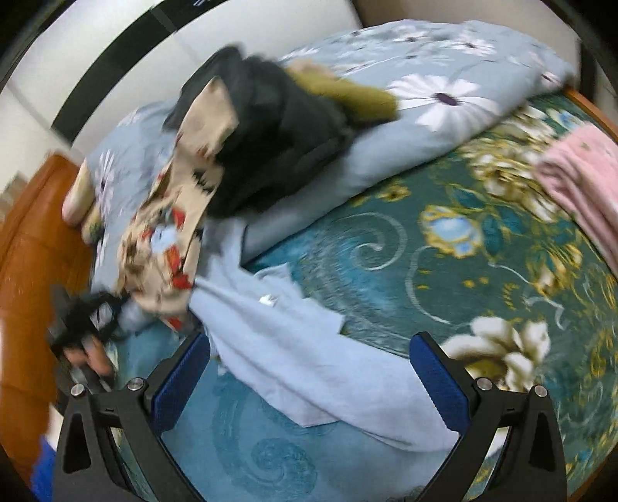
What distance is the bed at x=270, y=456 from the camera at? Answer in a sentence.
The distance from the camera to the bed at x=270, y=456 is 0.221 m.
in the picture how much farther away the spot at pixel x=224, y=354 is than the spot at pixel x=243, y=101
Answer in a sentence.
Measured from the camera, the spot at pixel x=224, y=354 sits behind the spot at pixel x=243, y=101 by 0.075 m.
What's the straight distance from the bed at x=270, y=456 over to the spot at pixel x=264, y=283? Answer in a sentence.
distance from the bed at x=270, y=456 to the spot at pixel x=264, y=283 is roughly 0.236 m
